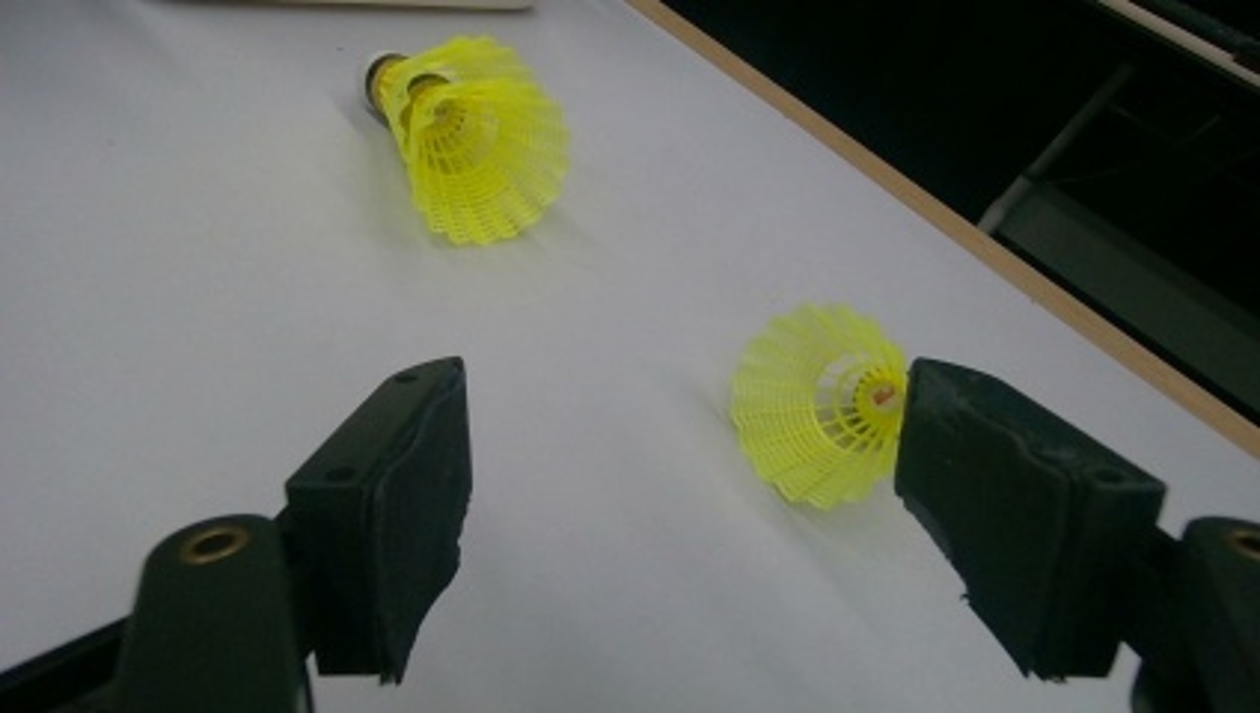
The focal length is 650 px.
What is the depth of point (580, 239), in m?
0.280
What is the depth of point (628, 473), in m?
0.207
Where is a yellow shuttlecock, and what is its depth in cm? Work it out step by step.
Location: (462, 102)
Opposite edges: (439, 49), (521, 231)
Apparent span = sqrt((521 - 439)**2 + (231 - 49)**2) = 200 px
Physical span ~ 7.5 cm
Distance from the camera = focal length * physical span / apparent span = 650 * 7.5 / 200 = 24.4 cm
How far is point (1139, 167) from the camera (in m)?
1.350
